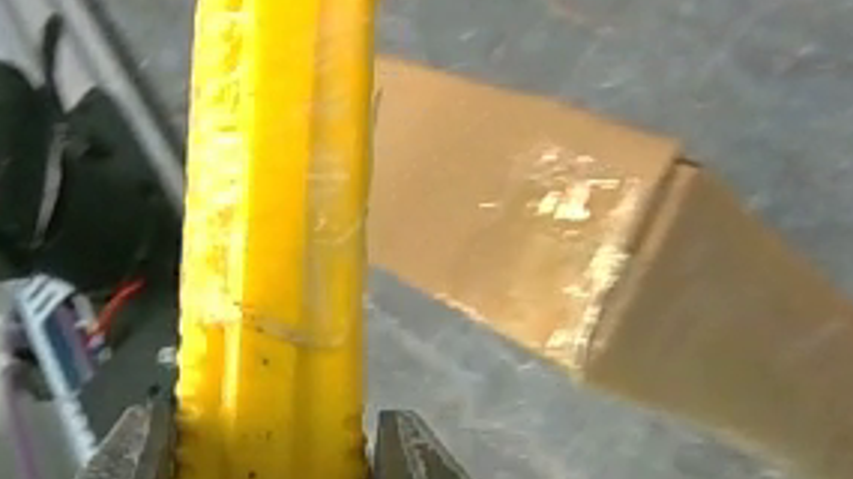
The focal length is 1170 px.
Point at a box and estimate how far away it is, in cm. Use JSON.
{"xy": [552, 220], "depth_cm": 24.9}
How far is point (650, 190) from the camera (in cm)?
23.6
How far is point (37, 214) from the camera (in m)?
0.520
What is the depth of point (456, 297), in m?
0.261
